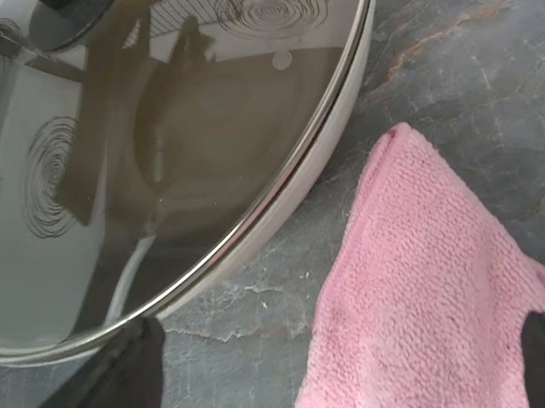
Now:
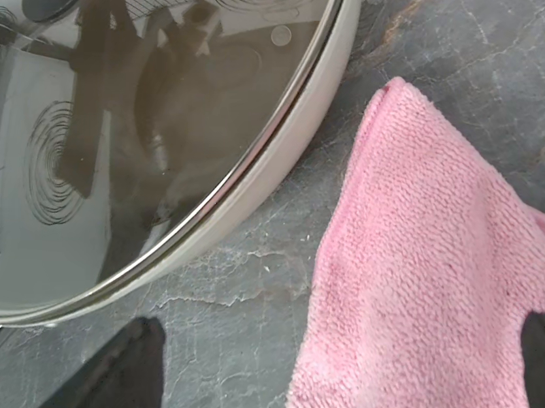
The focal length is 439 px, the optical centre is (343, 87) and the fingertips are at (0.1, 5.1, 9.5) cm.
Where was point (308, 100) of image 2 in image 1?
[322, 145]
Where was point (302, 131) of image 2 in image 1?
[312, 172]
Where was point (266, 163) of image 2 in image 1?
[275, 211]
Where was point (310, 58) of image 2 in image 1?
[325, 105]
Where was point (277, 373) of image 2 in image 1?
out of view
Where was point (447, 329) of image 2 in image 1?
[449, 385]
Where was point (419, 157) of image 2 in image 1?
[424, 206]
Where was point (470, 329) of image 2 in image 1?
[471, 385]
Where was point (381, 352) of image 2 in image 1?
[383, 405]
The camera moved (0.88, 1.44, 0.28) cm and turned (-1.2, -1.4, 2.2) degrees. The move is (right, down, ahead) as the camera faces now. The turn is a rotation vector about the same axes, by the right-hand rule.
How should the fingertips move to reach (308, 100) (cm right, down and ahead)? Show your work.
Same point in image 1: (322, 145)
Lens distortion: small, but non-square pixels can throw off triangulation
Depth by eye ~ 16.8 cm
Right of the camera = (x - centre x) * depth / focal length = (308 - 343) * 16.8 / 439 = -1.3 cm
Down from the camera = (y - centre y) * depth / focal length = (100 - 87) * 16.8 / 439 = 0.5 cm
Offset = (right, down, depth) - fingertips = (-1.3, 0.5, 16.8) - (0.1, 5.1, 9.5) = (-1.4, -4.6, 7.3) cm
Between the fingers? no
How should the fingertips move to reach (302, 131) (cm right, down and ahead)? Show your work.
Same point in image 1: (312, 172)
Lens distortion: small, but non-square pixels can throw off triangulation
Depth by eye ~ 18.0 cm
Right of the camera = (x - centre x) * depth / focal length = (302 - 343) * 18.0 / 439 = -1.7 cm
Down from the camera = (y - centre y) * depth / focal length = (131 - 87) * 18.0 / 439 = 1.8 cm
Offset = (right, down, depth) - fingertips = (-1.7, 1.8, 18.0) - (0.1, 5.1, 9.5) = (-1.8, -3.3, 8.5) cm
Between the fingers? no
